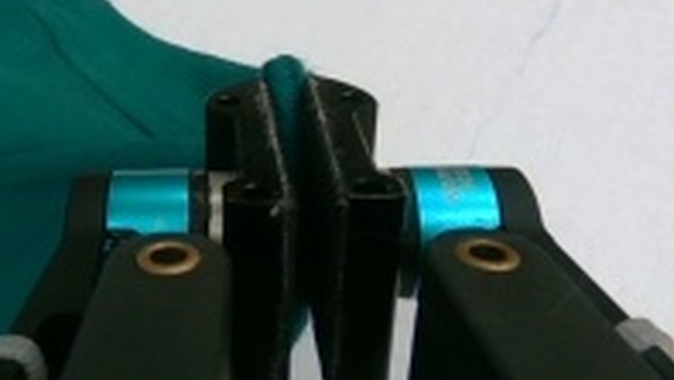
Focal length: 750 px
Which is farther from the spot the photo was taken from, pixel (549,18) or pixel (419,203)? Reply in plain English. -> Of pixel (549,18) and pixel (419,203), the more remote from the camera is pixel (549,18).
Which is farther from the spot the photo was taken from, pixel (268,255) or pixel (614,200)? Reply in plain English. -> Of pixel (268,255) and pixel (614,200), the more remote from the camera is pixel (614,200).
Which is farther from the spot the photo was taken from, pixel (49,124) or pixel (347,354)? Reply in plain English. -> Of pixel (49,124) and pixel (347,354), the more remote from the camera is pixel (49,124).
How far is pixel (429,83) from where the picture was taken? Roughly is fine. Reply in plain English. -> Measured from the camera, pixel (429,83) is 10 inches away.
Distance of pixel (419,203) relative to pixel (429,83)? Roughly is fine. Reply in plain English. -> Pixel (429,83) and pixel (419,203) sit about 6 inches from each other.
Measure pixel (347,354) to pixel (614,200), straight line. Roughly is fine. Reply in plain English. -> Pixel (347,354) and pixel (614,200) are 6 inches apart.
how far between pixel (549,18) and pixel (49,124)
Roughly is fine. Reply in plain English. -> The estimated distance from pixel (49,124) to pixel (549,18) is 7 inches.
